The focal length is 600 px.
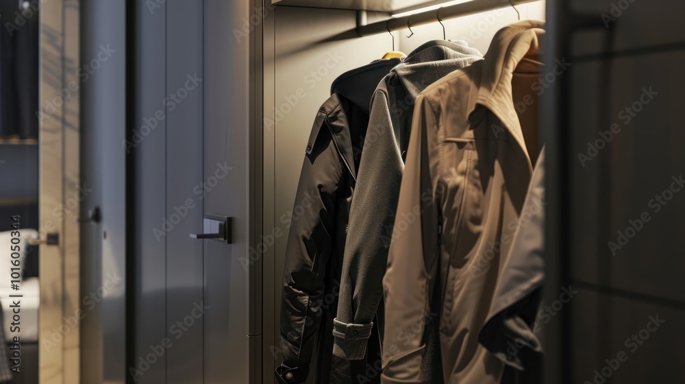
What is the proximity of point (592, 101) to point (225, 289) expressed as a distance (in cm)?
162

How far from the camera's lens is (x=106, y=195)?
3168 millimetres

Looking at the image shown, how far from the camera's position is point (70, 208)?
10.9 ft

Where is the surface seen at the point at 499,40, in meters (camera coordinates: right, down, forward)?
(0.30, -0.30, 1.18)

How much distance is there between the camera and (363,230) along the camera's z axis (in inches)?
53.8

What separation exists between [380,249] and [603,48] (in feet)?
2.82

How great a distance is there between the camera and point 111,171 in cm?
312

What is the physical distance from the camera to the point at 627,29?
0.54 metres

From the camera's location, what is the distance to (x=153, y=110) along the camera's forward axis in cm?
272

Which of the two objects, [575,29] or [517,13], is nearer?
[575,29]

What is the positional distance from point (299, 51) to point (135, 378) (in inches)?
78.8

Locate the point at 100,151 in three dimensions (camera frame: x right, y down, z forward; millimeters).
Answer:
(-1298, -215, 3240)

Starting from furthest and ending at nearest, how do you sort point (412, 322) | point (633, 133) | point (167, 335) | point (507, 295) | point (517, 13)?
point (167, 335) > point (517, 13) > point (412, 322) > point (507, 295) > point (633, 133)

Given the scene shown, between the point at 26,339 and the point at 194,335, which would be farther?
the point at 26,339

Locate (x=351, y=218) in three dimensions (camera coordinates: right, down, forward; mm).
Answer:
(21, 61, 1398)

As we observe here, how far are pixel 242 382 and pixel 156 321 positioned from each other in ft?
3.18

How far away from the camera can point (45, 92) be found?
126 inches

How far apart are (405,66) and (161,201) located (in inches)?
62.8

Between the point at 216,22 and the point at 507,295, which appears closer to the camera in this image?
the point at 507,295

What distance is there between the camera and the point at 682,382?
51 cm

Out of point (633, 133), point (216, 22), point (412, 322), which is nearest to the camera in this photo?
point (633, 133)

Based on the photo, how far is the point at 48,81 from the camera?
10.5ft

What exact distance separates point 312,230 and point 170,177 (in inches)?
46.4
